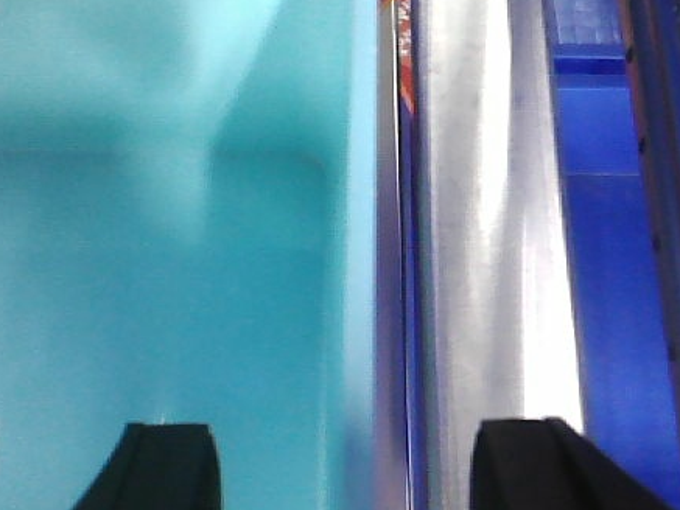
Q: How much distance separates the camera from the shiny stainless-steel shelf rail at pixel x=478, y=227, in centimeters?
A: That's 22.9 centimeters.
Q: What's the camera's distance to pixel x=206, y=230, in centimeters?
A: I'd estimate 22.5 centimeters.
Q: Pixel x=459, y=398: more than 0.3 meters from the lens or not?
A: no
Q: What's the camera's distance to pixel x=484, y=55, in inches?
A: 9.9 inches, roughly.
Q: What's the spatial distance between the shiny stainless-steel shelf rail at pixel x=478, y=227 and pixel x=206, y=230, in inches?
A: 3.2 inches
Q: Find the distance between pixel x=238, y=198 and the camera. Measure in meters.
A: About 0.229 meters.
